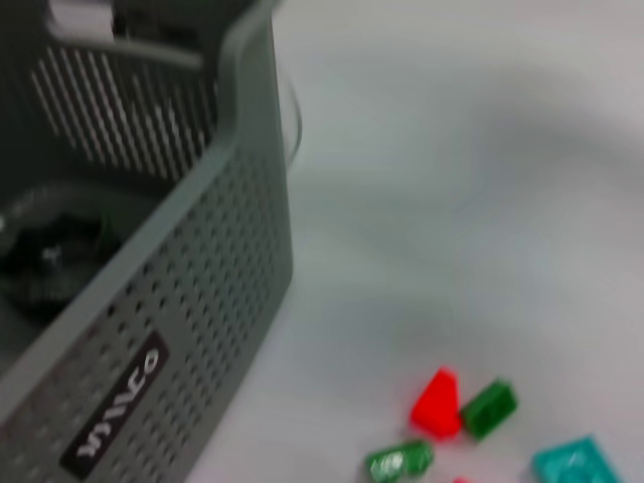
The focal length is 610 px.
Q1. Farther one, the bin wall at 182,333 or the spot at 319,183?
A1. My answer is the spot at 319,183.

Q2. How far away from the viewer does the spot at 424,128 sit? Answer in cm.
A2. Roughly 50.0cm.

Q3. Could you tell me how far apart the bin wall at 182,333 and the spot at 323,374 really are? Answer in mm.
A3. Somewhere around 111mm.

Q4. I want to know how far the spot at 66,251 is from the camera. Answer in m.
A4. Maybe 0.404m.

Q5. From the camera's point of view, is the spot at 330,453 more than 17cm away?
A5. Yes.

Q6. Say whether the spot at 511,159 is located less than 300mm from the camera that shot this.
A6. No.

